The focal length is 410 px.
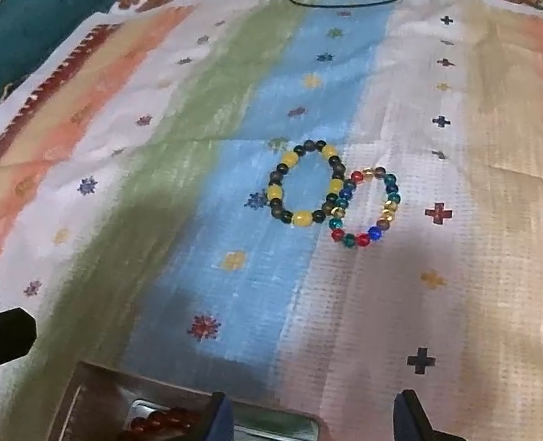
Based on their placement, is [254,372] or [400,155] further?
[400,155]

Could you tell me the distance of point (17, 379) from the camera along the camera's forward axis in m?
0.267

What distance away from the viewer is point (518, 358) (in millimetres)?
200

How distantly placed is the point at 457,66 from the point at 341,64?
129mm

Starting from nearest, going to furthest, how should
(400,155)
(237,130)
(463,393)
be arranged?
(463,393) → (400,155) → (237,130)

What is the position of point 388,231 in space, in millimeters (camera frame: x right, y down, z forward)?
(82, 6, 281)

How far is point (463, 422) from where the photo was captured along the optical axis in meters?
0.185

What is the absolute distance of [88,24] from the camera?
0.765 meters

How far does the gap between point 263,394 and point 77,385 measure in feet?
0.364

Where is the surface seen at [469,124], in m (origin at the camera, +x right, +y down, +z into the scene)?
(0.174, -0.094, 0.335)

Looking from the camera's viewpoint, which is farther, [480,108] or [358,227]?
[480,108]

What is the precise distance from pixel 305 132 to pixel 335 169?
0.060m

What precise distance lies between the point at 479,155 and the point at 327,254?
0.157m

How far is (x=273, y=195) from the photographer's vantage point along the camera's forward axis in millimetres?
330

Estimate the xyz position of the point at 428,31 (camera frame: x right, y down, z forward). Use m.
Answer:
(0.188, -0.253, 0.462)

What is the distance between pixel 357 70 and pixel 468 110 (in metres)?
0.132

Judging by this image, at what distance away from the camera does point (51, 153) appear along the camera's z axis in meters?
0.478

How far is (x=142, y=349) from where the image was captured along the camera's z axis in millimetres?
267

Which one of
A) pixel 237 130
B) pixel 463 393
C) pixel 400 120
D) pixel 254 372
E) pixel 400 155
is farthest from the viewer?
pixel 237 130

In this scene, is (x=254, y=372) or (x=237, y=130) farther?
(x=237, y=130)

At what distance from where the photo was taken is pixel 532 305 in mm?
219

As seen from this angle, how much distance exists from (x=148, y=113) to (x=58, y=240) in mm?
186

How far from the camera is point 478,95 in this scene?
0.361 metres
